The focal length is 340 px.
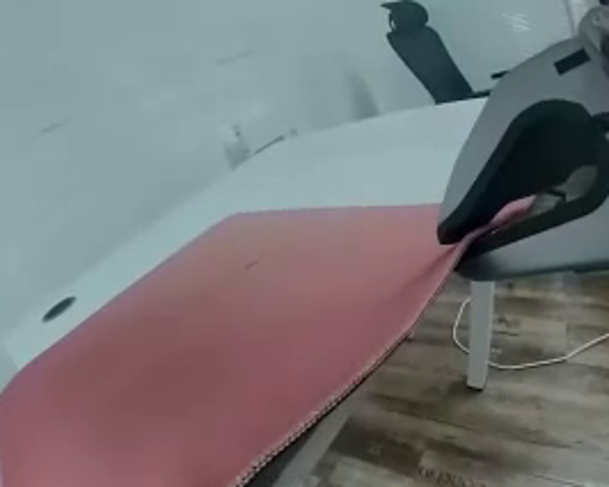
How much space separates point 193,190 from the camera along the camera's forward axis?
3.294ft

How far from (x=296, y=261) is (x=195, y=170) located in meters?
0.815

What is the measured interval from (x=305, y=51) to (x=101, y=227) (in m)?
1.344

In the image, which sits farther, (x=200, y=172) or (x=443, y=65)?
(x=443, y=65)

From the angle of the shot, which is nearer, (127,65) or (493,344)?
(127,65)

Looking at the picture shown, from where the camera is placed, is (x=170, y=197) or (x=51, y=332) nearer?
(x=51, y=332)

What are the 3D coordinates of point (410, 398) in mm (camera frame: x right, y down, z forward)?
(344, 447, 1010)

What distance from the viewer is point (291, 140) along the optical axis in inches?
39.85

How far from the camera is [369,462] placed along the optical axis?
2.750ft

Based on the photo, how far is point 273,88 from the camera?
1399mm

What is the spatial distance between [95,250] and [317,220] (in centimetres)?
59.5

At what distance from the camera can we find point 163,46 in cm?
96.9

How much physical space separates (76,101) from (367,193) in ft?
2.381

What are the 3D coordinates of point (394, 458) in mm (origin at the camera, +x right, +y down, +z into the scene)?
(276, 549, 839)

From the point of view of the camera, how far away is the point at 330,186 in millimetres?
500

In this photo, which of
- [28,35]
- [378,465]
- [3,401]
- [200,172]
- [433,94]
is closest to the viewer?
[3,401]

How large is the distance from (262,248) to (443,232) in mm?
201

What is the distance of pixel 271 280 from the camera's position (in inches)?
10.97

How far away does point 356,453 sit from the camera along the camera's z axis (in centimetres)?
87.1

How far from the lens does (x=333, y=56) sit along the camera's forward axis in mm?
1896

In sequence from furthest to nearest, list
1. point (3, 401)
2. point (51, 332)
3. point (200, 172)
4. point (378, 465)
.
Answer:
point (200, 172) → point (378, 465) → point (51, 332) → point (3, 401)

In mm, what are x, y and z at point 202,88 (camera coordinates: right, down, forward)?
(-293, -508, 1082)

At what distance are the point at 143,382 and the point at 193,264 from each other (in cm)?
19.9
